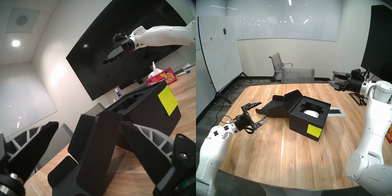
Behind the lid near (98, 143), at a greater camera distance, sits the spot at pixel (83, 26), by 1.25 m.
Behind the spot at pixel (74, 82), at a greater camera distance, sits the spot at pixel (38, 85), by 0.59 m.
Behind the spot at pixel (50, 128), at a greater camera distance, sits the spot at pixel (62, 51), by 1.78 m.
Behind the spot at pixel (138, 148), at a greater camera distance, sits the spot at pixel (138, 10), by 0.86 m.
